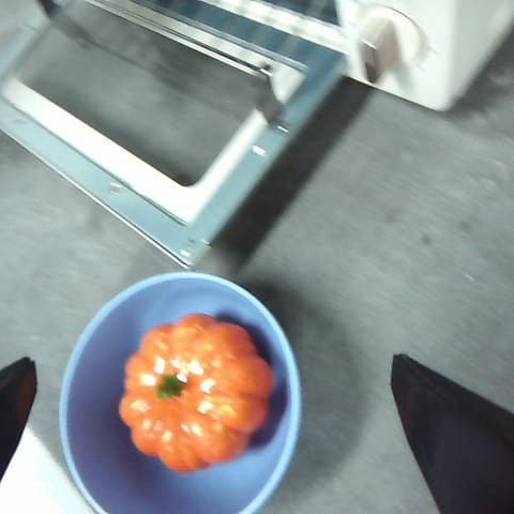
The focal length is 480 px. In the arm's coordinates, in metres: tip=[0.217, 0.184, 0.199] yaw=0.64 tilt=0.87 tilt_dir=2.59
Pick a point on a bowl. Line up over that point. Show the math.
Bowl: at (92, 427)
Where the gripper would land: (336, 427)
Error right in the image ≈ -0.131 m
Error up in the image ≈ -0.001 m
Image right, in the arm's axes = (cos(yaw), sin(yaw)) = (cos(0.64), sin(0.64)) = (0.802, 0.597)
Image up, in the arm's axes = (-sin(yaw), cos(yaw)) = (-0.597, 0.802)
Move = error right * image right + error up * image up = -0.131 * (0.802, 0.597) + (-0.001) * (-0.597, 0.802) = (-0.104, -0.079) m
Target = tip + move = (0.217, 0.184) + (-0.104, -0.079) = (0.113, 0.105) m
Length of the move = sqrt((-0.104)^2 + (-0.079)^2) = 0.131 m
Already lined up (within 0.02 m)? 0.131 >= 0.02, so no
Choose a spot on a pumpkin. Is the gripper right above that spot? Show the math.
Pumpkin: at (195, 392)
Where the gripper would land: (336, 427)
Error right in the image ≈ -0.058 m
Error up in the image ≈ 0.012 m
Image right, in the arm's axes = (cos(yaw), sin(yaw)) = (cos(0.64), sin(0.64)) = (0.802, 0.597)
Image up, in the arm's axes = (-sin(yaw), cos(yaw)) = (-0.597, 0.802)
Move = error right * image right + error up * image up = -0.058 * (0.802, 0.597) + 0.012 * (-0.597, 0.802) = (-0.054, -0.025) m
Target = tip + move = (0.217, 0.184) + (-0.054, -0.025) = (0.163, 0.159) m
Length of the move = sqrt((-0.054)^2 + (-0.025)^2) = 0.060 m
Lined up (within 0.02 m)? 0.060 >= 0.02, so no
